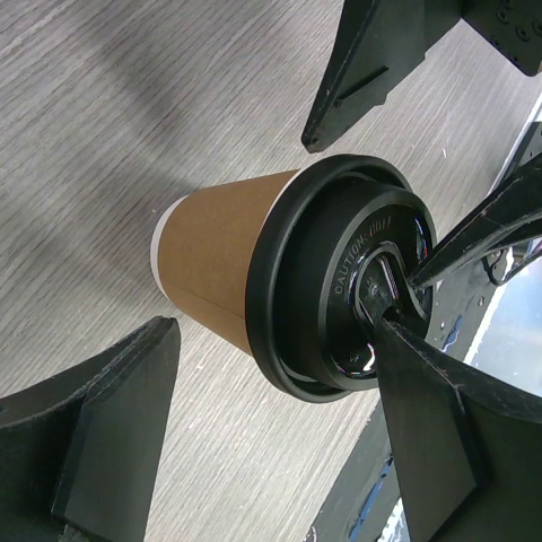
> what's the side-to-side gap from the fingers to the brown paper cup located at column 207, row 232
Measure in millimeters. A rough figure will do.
left by 25
